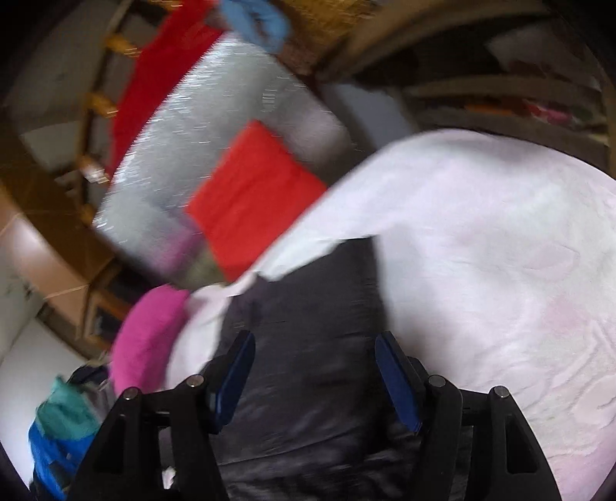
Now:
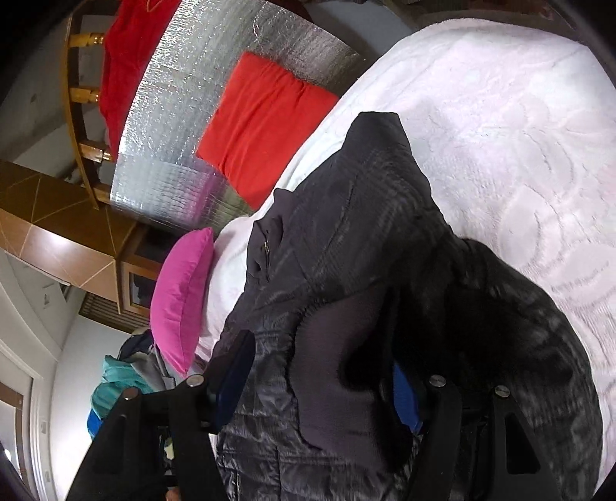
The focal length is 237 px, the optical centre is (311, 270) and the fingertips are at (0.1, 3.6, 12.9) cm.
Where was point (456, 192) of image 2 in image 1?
[416, 320]
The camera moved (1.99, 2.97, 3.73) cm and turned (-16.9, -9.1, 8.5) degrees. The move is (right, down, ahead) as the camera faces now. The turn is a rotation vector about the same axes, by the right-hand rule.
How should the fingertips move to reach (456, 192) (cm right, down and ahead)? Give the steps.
In image 1: (416, 320)
Lens distortion: too large to triangulate
Depth by eye ≈ 14.4 cm
Right of the camera ≈ 10.7 cm
Down from the camera ≈ -5.7 cm
From the fingertips = (right, down, depth) - fingertips = (10.7, -5.7, 14.4) - (0.1, 3.6, 12.9) = (10.6, -9.3, 1.5) cm
Is that point where the fingertips would close? no
